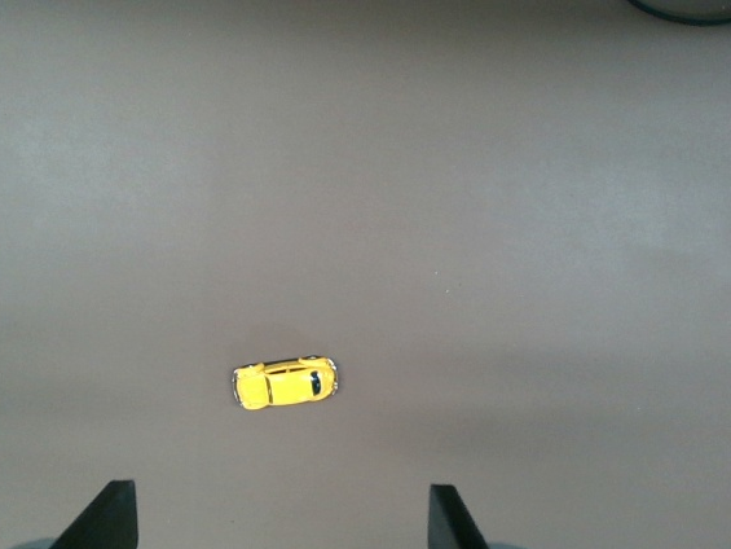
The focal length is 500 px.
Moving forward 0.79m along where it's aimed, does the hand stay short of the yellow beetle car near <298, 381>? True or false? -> false
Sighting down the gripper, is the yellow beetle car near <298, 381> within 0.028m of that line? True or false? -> false
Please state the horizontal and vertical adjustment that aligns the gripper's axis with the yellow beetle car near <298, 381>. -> left 0.009m / down 0.052m
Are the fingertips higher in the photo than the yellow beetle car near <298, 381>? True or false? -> false
